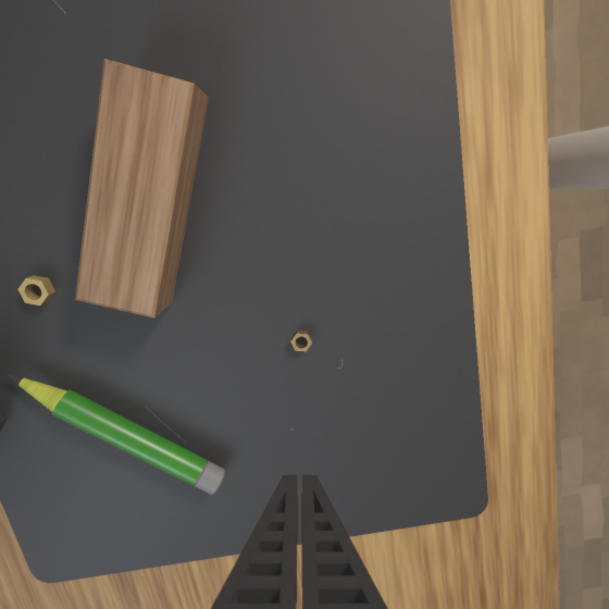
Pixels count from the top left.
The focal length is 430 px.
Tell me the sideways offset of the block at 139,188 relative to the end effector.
6.6 cm left.
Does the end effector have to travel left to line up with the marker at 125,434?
Yes.
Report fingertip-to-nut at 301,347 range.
12.8 cm.
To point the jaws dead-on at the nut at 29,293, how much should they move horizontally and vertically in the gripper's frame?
13.6 cm left, then 1.8 cm up.
